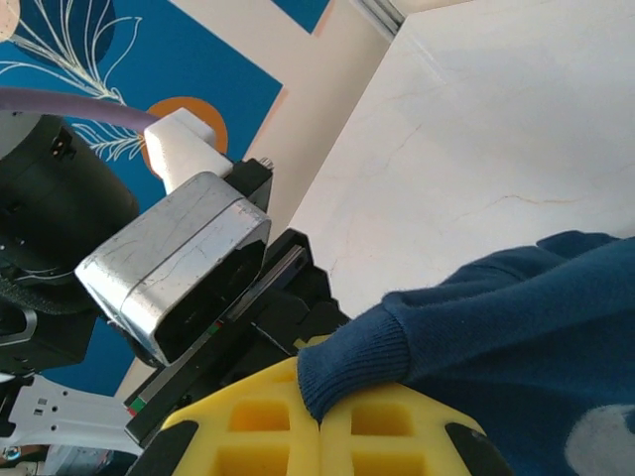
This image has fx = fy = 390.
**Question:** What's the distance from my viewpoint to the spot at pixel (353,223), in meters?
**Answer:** 0.628 meters

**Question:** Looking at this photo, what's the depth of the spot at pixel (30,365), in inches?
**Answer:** 8.4 inches

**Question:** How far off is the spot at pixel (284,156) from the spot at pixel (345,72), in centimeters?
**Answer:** 21.4 centimeters

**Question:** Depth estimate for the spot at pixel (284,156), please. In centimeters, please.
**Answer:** 79.7 centimeters

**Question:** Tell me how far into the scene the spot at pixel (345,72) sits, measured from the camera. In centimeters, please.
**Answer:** 80.0 centimeters

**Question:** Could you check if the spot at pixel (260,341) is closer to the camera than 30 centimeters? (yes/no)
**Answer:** Yes

